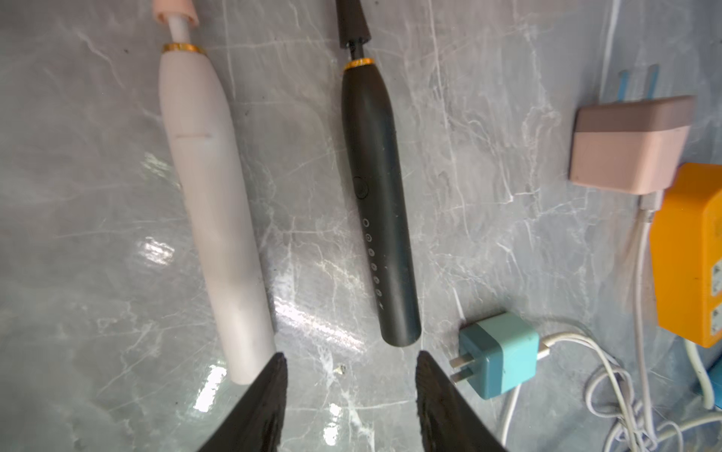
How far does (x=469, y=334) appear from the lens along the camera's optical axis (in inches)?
6.91

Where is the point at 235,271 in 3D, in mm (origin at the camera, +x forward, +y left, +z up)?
(110, 51, -20)

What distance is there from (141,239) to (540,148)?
22.7 cm

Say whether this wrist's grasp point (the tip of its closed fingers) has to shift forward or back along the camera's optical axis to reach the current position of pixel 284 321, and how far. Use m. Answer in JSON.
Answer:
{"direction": "forward", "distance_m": 0.051}

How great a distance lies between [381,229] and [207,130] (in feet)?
0.269

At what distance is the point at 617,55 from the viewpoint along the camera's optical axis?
15.8 cm

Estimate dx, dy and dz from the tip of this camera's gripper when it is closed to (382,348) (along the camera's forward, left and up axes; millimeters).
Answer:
(75, -19, -30)

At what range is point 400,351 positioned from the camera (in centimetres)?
17.6

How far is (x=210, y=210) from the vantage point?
10.0cm

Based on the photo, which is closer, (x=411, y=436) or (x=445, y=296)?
(x=445, y=296)

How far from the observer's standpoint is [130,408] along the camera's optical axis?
136 millimetres

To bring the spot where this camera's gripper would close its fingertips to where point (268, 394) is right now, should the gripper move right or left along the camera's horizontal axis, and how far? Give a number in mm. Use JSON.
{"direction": "left", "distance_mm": 24}

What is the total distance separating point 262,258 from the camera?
0.133 meters

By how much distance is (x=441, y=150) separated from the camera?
0.471 feet

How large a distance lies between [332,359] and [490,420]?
0.553ft

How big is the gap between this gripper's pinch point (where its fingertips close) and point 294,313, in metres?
0.062

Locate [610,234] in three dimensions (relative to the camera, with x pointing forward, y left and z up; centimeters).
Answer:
(20.0, -20.4, -0.9)

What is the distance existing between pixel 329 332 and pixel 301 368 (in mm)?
28

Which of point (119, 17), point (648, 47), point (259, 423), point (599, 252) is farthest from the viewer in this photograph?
point (599, 252)

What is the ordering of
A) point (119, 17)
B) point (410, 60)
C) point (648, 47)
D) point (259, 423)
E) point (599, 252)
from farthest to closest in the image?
point (599, 252)
point (648, 47)
point (410, 60)
point (119, 17)
point (259, 423)

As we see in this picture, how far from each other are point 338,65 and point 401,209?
7.0 cm

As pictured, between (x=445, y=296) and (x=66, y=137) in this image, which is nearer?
(x=66, y=137)

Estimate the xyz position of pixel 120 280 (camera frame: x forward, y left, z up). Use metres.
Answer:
(0.118, 0.109, -0.026)

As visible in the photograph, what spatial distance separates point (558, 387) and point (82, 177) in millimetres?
372

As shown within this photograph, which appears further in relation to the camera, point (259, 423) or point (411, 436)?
point (411, 436)

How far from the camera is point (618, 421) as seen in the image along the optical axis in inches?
11.30

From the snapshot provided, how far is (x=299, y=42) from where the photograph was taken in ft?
0.369
